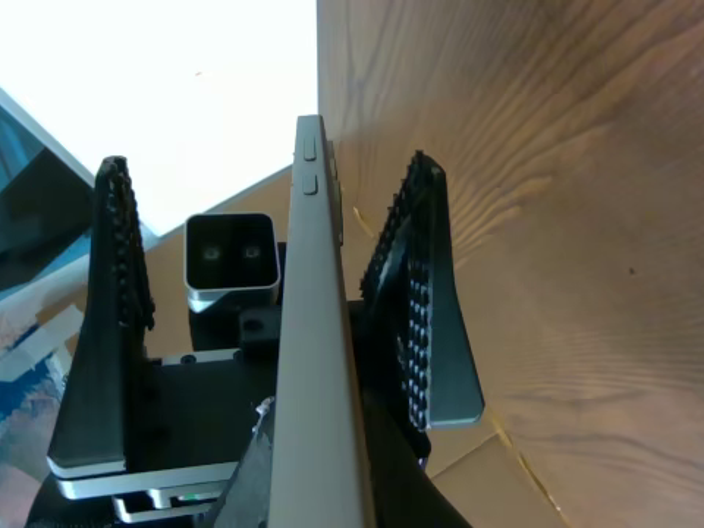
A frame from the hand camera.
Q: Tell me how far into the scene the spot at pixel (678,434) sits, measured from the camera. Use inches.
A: 15.8 in
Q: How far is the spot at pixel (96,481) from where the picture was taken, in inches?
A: 4.8 in
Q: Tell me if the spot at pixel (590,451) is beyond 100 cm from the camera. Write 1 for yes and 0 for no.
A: 0
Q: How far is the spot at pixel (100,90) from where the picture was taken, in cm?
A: 50.5 cm
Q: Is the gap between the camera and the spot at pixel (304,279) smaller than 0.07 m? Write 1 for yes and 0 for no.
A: 0
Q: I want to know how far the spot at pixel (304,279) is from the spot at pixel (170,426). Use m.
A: 0.075 m
